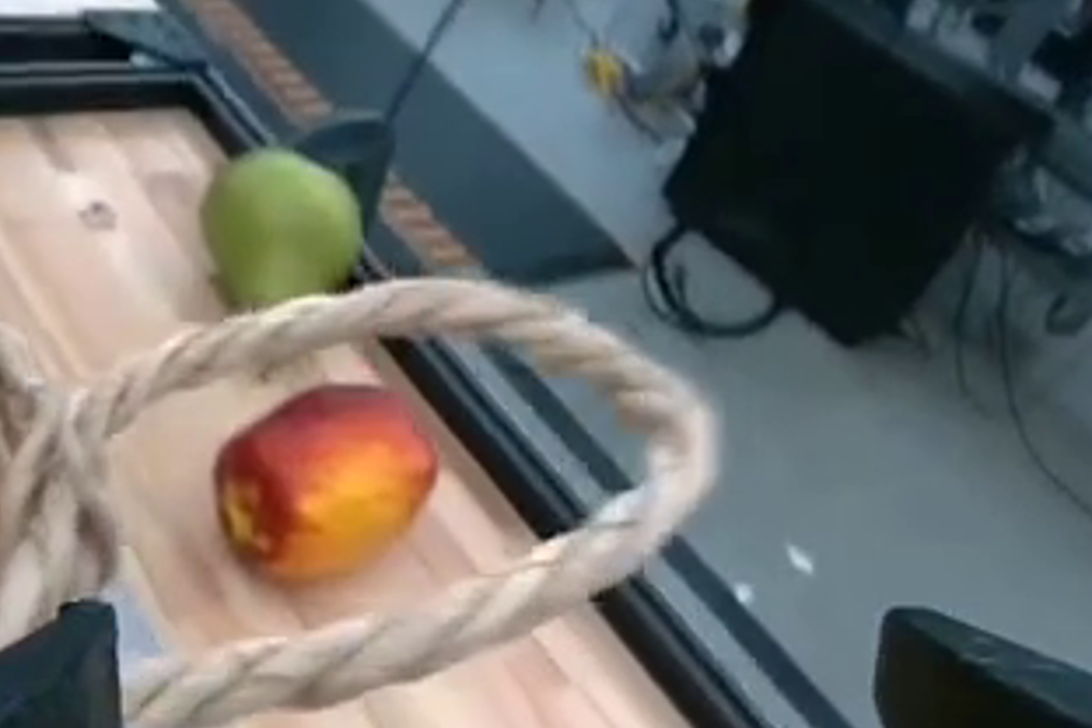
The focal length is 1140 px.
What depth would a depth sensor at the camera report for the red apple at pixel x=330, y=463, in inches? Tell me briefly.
Depth: 17.1 in.
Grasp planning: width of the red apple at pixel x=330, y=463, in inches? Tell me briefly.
It's about 3.4 in across.
